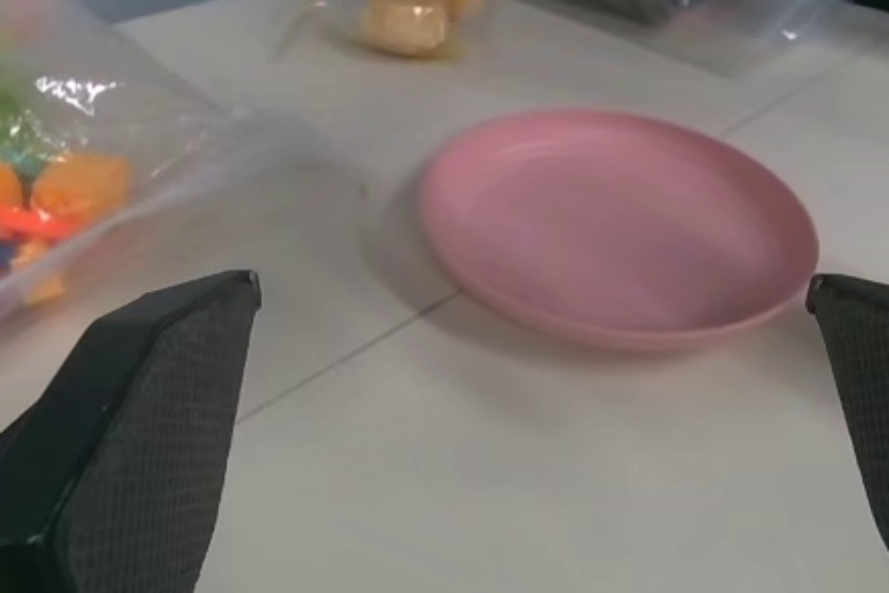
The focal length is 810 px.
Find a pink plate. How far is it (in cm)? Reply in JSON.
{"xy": [614, 230], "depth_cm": 40.9}
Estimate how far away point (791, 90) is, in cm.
57.6
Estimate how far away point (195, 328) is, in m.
0.082
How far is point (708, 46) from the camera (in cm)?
59.8
